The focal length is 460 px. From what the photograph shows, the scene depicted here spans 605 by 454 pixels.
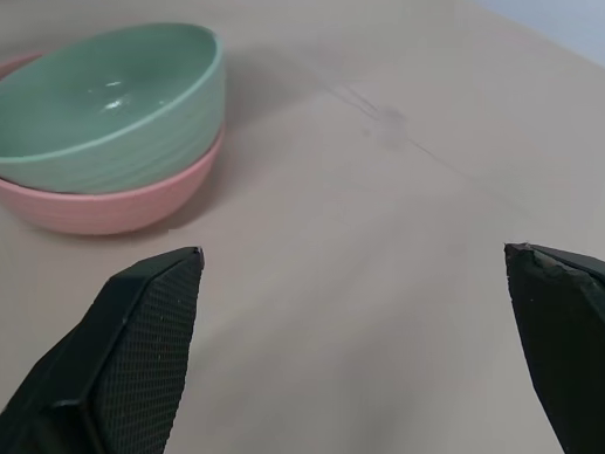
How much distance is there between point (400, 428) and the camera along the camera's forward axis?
0.208 meters

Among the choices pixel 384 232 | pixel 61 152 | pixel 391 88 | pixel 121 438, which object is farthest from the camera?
pixel 391 88

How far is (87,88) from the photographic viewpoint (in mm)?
286

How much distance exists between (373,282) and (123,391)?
212mm

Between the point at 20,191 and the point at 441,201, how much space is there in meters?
0.256

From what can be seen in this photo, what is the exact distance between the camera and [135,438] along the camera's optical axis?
0.068m

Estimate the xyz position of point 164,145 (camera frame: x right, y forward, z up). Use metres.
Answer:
(-0.065, 0.216, 0.038)

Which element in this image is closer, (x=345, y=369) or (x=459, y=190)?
(x=345, y=369)

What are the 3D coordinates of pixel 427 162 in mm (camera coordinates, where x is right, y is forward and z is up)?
(98, 357, 51)

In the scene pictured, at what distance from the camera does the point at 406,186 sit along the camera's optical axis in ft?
1.086

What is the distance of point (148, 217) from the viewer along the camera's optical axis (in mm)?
239

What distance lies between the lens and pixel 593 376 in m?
0.067

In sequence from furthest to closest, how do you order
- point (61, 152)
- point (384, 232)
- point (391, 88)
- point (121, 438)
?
1. point (391, 88)
2. point (384, 232)
3. point (61, 152)
4. point (121, 438)

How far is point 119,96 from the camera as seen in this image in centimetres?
29.5

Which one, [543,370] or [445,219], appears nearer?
[543,370]

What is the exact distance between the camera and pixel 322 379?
220mm

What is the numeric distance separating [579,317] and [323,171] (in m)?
0.260

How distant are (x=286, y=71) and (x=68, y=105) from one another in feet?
0.615

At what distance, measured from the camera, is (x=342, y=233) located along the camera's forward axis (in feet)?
0.943

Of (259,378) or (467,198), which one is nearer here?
(259,378)

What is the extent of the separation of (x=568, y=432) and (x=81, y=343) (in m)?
0.076

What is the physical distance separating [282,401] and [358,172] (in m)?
0.177

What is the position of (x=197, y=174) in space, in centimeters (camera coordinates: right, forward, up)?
(-5.5, 24.3, 2.7)
